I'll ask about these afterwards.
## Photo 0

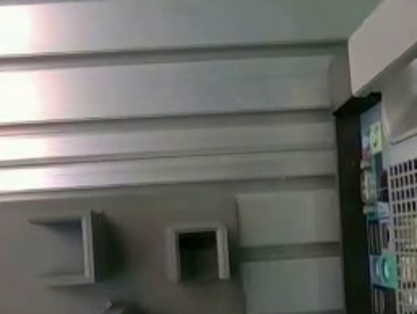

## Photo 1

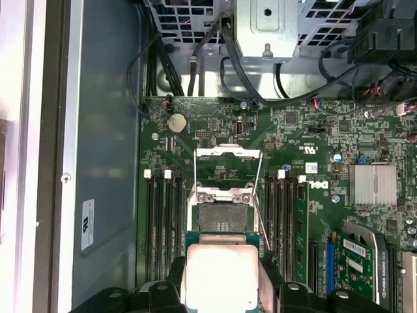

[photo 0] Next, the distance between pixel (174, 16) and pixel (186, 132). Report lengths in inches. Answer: 2.7 inches or so.
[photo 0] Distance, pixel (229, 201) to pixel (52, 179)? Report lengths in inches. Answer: Roughly 4.1 inches.
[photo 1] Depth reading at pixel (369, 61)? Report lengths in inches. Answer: Estimated at 9.0 inches.
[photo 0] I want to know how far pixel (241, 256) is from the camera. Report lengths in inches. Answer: Its depth is about 14.8 inches.
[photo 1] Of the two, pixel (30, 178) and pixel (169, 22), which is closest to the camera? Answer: That would be pixel (169, 22).
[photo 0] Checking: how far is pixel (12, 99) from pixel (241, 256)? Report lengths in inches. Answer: About 6.4 inches apart.
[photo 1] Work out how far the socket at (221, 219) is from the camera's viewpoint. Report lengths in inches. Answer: Maybe 10.8 inches.
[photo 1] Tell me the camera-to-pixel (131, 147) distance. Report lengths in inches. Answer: Somewhere near 10.1 inches.
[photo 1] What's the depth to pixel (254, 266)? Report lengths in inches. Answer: The depth is 5.9 inches.
